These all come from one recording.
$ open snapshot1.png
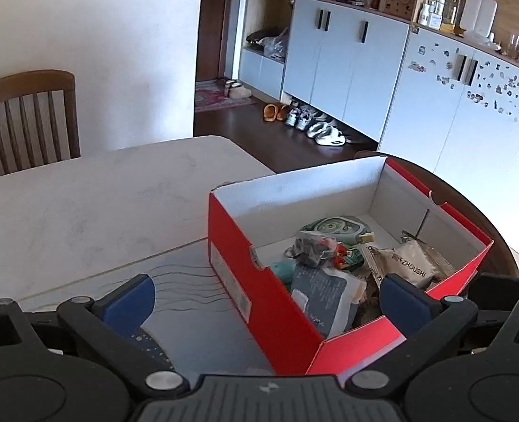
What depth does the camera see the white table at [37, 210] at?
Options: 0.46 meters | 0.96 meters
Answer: 0.46 meters
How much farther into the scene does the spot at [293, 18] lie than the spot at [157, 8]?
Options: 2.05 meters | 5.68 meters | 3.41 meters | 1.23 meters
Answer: 1.23 meters
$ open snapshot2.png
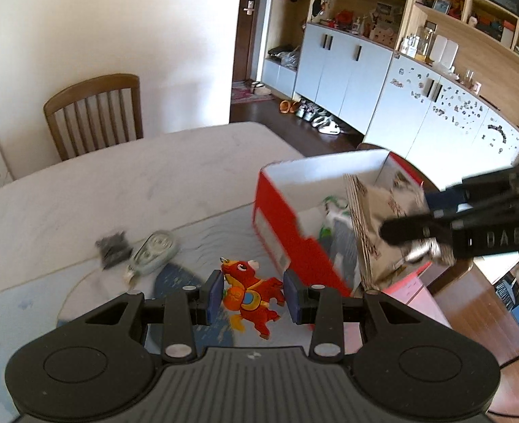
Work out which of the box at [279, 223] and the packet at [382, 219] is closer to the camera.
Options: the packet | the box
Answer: the packet
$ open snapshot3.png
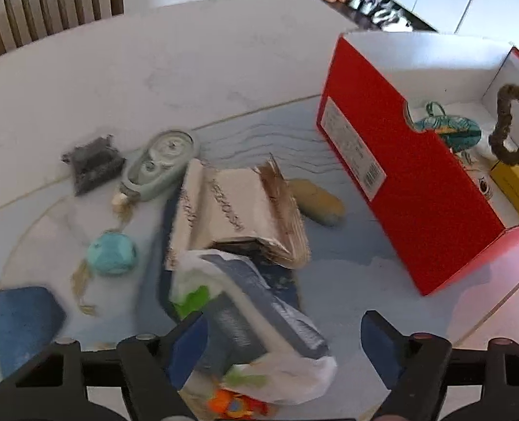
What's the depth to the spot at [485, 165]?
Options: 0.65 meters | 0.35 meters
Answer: 0.35 meters
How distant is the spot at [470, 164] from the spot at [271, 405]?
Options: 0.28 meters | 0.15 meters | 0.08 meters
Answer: 0.28 meters
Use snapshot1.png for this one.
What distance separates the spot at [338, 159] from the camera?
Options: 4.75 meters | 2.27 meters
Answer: 2.27 meters
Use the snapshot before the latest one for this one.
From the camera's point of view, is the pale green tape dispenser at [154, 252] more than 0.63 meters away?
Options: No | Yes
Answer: No
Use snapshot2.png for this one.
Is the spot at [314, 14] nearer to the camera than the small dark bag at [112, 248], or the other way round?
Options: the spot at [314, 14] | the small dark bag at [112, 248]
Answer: the small dark bag at [112, 248]
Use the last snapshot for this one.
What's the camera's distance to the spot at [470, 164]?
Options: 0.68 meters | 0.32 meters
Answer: 0.32 meters
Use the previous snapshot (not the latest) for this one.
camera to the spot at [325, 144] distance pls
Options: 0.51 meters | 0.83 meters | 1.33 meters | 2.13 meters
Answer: 2.13 meters
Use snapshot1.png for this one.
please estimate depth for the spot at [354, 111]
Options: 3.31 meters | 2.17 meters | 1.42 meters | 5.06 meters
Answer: 2.17 meters
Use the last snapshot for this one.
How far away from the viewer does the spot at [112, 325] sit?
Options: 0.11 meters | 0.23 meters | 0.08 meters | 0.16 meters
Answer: 0.23 meters
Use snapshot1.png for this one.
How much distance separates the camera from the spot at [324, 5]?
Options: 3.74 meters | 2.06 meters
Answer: 2.06 meters
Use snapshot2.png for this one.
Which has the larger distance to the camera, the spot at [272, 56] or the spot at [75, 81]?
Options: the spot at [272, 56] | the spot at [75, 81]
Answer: the spot at [272, 56]
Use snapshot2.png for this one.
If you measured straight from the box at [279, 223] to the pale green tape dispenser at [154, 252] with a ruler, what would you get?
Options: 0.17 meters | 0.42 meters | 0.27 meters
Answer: 0.17 meters
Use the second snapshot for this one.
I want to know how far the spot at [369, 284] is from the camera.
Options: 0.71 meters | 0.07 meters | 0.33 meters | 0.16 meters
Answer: 0.16 meters
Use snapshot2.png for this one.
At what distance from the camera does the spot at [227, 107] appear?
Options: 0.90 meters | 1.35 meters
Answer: 1.35 meters
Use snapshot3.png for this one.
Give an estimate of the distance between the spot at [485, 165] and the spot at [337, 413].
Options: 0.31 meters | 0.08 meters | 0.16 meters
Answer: 0.31 meters
